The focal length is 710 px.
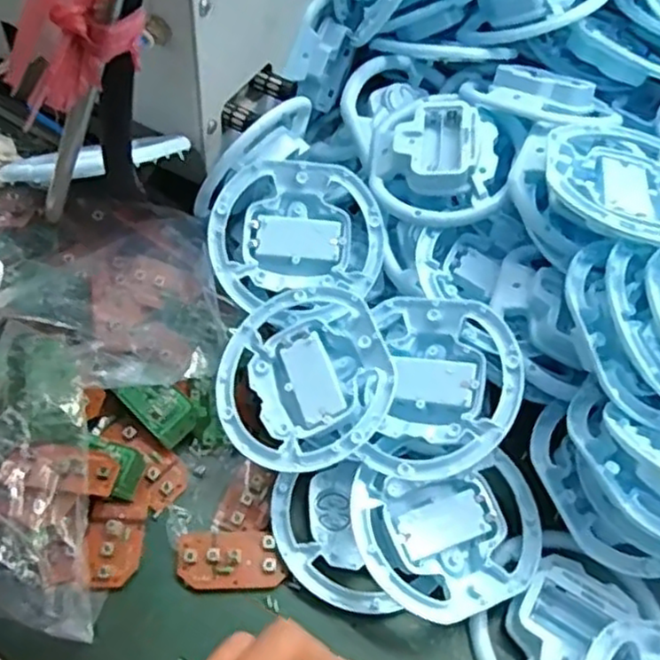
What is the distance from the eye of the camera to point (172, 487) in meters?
0.407

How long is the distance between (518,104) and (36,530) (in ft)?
1.211

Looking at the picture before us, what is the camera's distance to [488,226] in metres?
0.459

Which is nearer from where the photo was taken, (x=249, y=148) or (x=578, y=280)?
(x=578, y=280)

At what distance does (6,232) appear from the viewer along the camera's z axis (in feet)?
1.264

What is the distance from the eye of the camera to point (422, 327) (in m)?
0.408

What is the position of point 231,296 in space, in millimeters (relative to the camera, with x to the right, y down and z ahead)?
(-59, -20, 421)

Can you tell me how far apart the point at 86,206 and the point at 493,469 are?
11.81 inches

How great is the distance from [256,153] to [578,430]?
0.247 metres

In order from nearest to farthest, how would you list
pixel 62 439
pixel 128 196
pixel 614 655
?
pixel 614 655
pixel 62 439
pixel 128 196

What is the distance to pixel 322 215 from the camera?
44.7 cm

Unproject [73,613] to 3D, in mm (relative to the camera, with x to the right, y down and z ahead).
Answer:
(-125, 137, 346)

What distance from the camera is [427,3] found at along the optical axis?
0.496 m

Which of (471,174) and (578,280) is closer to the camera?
(578,280)

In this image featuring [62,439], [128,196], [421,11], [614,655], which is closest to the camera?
[614,655]

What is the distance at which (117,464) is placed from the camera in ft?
1.316

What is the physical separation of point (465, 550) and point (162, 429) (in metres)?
0.185

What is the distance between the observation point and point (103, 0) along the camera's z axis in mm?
234

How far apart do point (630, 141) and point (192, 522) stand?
0.337m

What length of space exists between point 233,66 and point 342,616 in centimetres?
32.1

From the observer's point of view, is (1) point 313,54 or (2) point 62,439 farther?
(1) point 313,54

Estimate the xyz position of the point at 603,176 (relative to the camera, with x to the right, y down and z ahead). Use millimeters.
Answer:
(151, -85, 390)

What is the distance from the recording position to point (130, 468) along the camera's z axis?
40.2 cm
